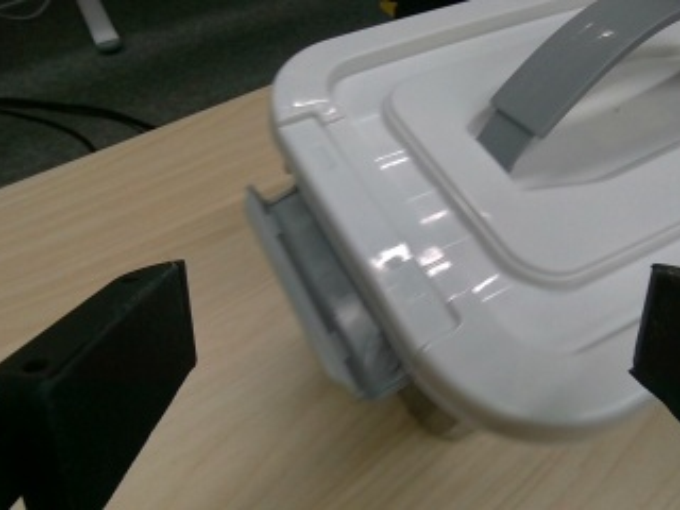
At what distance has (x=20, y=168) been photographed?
1.19 m

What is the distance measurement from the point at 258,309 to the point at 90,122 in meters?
1.25

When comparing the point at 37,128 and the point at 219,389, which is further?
the point at 37,128

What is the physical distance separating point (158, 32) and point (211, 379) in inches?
61.24

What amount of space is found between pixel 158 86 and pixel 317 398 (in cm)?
135.3

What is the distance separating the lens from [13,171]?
3.876 feet

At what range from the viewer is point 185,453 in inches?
8.97

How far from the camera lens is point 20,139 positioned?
4.069 ft

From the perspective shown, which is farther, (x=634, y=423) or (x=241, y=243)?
(x=241, y=243)

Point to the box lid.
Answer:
(602,181)

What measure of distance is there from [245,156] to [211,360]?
0.498 ft

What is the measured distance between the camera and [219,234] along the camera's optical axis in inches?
11.75

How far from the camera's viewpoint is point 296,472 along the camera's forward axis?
0.22 meters

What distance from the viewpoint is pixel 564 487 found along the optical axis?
0.705 ft

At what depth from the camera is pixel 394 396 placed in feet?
0.79

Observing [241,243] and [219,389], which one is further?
[241,243]

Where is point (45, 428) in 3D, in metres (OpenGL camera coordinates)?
(-0.035, -0.021, -0.058)

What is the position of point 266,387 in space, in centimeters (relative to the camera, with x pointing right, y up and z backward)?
(-3.8, -7.0, -24.5)
